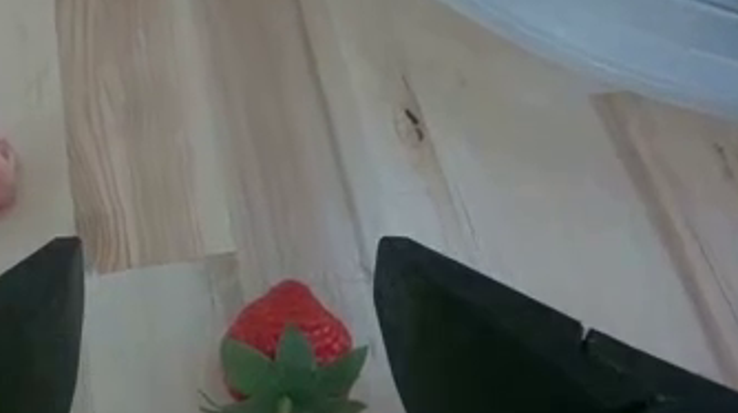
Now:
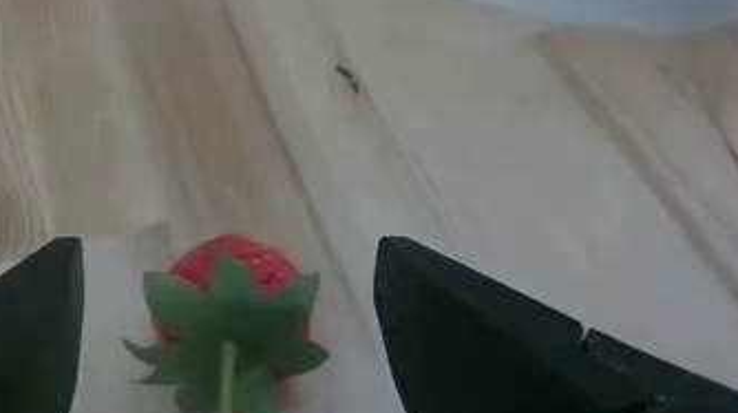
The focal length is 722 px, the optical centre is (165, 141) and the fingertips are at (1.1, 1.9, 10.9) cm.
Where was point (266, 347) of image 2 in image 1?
[315, 399]
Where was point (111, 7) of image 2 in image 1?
[196, 18]
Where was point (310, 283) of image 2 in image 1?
[359, 356]
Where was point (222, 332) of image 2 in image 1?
[281, 390]
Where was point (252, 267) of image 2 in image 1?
[313, 339]
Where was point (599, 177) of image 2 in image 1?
[631, 254]
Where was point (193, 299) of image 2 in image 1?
[260, 363]
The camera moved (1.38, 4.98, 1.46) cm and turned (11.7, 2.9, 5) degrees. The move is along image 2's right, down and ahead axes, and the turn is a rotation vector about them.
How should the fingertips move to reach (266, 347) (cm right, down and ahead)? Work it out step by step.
Same point in image 1: (315, 399)
Lens distortion: small
With the camera's turn undone = (315, 399) rotated by (-11.7, -2.9, -5) degrees = (321, 562)
Shift in y = 562 − 347 = 215 px
Pixels from centre = 562 − 141 = 421 px
Depth = (focal length × move down − pixels from centre × move ahead) / shift = (722 × 4.98 − 421 × 1.46) / 215 = (3595.56 − 614.66) / 215 = 2980.9 / 215 = 13.9 cm
Right of the camera = (x − centre x) × depth / focal length = (266 − 165) × 13.9 / 722 = 1.9 cm
Down from the camera = (y − centre y) × depth / focal length = (347 − 141) × 13.9 / 722 = 4.0 cm
Offset = (right, down, depth) − fingertips = (1.9, 4.0, 13.9) − (1.1, 1.9, 10.9) = (0.8, 2.1, 3.0) cm
Between the fingers? no
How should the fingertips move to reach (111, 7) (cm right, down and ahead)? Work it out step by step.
Same point in image 1: (196, 18)
Lens distortion: small
With the camera's turn undone = (196, 18) rotated by (-11.7, -2.9, -5) degrees = (155, 166)
Shift in y = 166 − 7 = 159 px
Pixels from centre = 166 − 141 = 25 px
Depth = (focal length × move down − pixels from centre × move ahead) / shift = (722 × 4.98 − 25 × 1.46) / 159 = (3595.56 − 36.5) / 159 = 3559.06 / 159 = 22.4 cm
Right of the camera = (x − centre x) × depth / focal length = (111 − 165) × 22.4 / 722 = -1.7 cm
Down from the camera = (y − centre y) × depth / focal length = (7 − 141) × 22.4 / 722 = -4.2 cm
Offset = (right, down, depth) − fingertips = (-1.7, -4.2, 22.4) − (1.1, 1.9, 10.9) = (-2.8, -6.1, 11.5) cm
Between the fingers? no
